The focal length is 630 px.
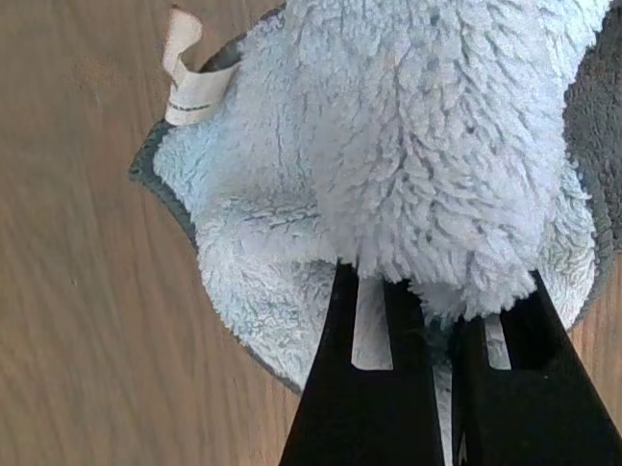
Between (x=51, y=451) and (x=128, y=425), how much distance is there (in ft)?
0.144

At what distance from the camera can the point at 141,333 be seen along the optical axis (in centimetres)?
30.6

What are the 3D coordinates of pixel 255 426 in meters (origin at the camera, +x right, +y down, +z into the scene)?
(-0.027, 0.096, 0.320)

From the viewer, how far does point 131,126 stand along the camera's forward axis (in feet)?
0.883

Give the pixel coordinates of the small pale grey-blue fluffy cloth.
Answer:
[419,96]

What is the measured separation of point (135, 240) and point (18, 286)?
61 millimetres

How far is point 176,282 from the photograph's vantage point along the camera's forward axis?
0.294 metres

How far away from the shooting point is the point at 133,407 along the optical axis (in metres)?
0.322

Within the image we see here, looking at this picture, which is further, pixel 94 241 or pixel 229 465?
pixel 229 465

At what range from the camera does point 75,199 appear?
11.16 inches

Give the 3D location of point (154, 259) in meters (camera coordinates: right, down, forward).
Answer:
(-0.070, 0.012, 0.291)

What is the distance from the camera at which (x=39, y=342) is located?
312 mm

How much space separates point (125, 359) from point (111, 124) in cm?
11.5

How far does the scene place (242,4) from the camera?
246 mm

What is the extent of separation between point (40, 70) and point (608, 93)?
22.3cm

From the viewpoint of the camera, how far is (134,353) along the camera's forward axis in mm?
311

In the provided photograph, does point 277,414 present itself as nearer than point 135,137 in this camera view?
No
